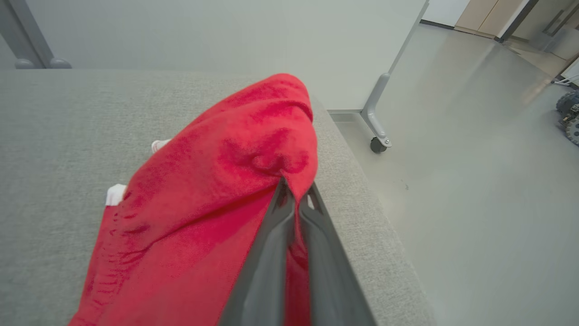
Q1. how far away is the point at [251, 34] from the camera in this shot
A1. Its depth is about 0.569 m.

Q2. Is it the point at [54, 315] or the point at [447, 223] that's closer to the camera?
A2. I'd say the point at [54, 315].

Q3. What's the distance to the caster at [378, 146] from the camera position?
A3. Its depth is about 0.853 m.

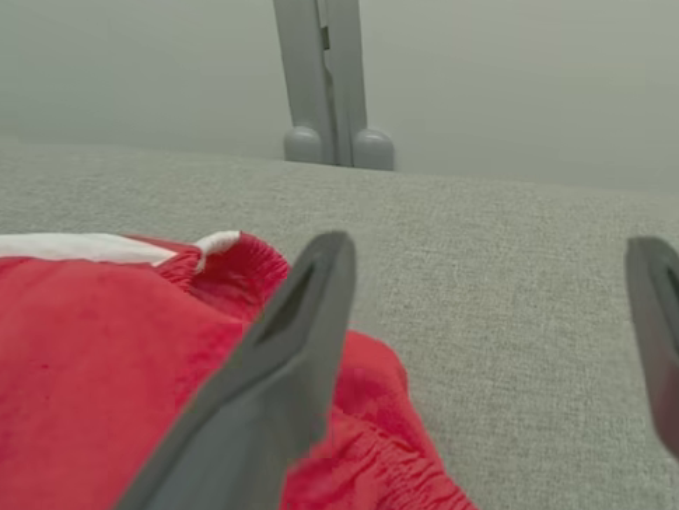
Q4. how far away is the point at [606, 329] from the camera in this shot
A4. Its depth is about 0.255 m.

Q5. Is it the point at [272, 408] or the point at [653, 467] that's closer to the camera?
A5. I'd say the point at [272, 408].

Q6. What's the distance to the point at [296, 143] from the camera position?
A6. Its depth is about 0.705 m.

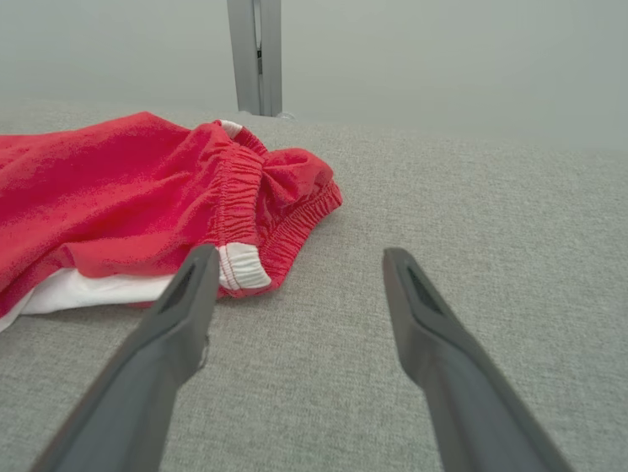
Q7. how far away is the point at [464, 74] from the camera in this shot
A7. Its depth is about 0.601 m.

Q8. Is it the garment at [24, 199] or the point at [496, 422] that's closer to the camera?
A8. I'd say the point at [496, 422].

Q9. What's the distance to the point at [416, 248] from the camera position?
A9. Its depth is about 0.233 m.

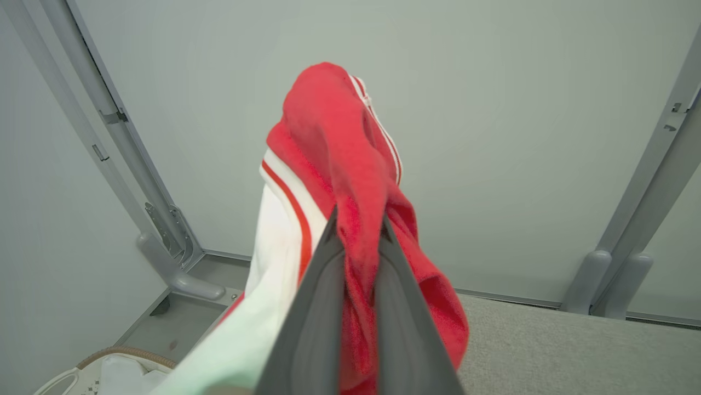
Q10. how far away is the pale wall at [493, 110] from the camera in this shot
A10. Its depth is about 0.380 m.

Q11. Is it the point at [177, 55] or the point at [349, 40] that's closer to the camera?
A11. I'd say the point at [349, 40].

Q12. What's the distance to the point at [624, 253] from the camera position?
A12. Its depth is about 0.439 m.

